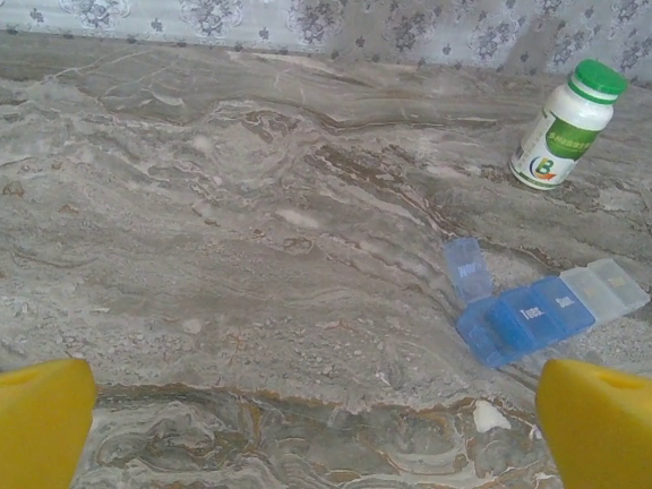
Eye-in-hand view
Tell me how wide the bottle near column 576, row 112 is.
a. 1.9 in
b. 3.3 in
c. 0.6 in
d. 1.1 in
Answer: a.
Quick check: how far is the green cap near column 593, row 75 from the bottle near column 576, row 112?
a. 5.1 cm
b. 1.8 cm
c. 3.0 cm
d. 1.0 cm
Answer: c.
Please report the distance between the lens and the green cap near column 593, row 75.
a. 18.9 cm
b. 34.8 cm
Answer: b.
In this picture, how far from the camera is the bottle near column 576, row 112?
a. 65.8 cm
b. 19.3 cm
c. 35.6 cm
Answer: c.
